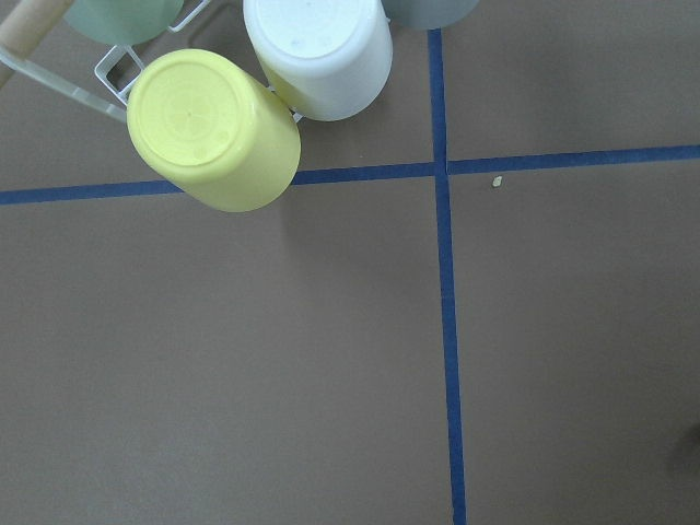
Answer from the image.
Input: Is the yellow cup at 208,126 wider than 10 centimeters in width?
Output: no
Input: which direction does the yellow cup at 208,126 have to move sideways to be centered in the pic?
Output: right
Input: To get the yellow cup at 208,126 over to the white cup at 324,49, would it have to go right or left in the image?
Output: right
